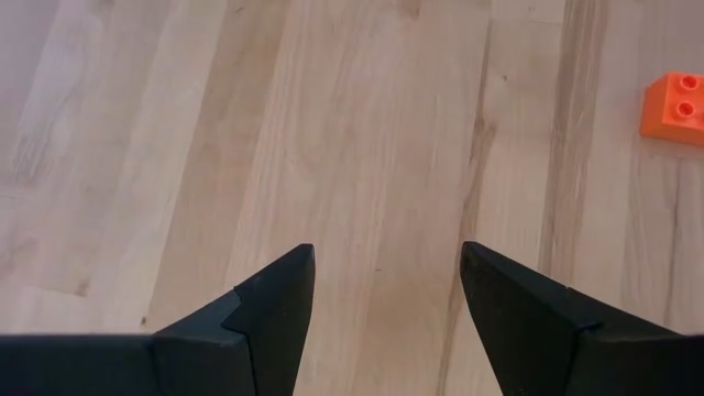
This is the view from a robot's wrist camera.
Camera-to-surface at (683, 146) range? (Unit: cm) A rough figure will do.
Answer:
21 cm
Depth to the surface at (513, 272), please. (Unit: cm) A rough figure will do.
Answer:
8 cm
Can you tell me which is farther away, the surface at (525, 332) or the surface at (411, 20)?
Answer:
the surface at (411, 20)
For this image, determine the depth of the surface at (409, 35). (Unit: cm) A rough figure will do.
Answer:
24 cm
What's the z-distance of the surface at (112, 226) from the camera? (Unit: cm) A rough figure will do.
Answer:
24 cm
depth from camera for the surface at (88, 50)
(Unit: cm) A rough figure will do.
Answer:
27 cm
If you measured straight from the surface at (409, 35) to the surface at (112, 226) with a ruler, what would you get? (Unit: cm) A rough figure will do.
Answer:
24 cm
